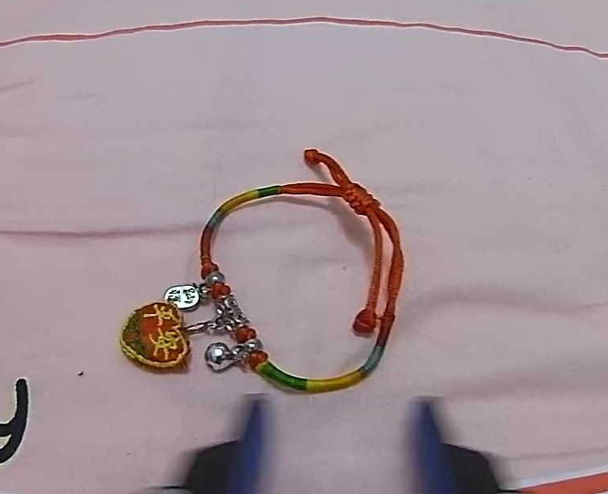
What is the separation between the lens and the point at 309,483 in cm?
10.7

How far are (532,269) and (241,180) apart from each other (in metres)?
0.10

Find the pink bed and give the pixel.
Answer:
[422,85]

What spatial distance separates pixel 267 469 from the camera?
4.29 inches

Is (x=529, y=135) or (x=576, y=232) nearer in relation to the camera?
(x=576, y=232)

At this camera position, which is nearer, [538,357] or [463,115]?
[538,357]

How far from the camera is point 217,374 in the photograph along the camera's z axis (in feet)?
0.41

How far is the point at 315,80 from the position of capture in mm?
213

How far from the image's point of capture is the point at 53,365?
0.404 ft

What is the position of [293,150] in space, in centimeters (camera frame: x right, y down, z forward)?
(-0.4, -3.6, 18.1)

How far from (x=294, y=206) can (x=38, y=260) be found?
0.09 m

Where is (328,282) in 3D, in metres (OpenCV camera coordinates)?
(0.007, 0.010, 0.144)

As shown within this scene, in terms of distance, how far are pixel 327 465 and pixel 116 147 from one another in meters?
0.14

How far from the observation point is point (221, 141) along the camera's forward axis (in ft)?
0.60

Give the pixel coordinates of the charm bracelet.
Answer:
(293, 287)

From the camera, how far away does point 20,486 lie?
0.331ft

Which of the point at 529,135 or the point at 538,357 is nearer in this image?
the point at 538,357

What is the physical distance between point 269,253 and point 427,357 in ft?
0.18

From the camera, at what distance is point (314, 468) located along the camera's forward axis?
10.9 centimetres
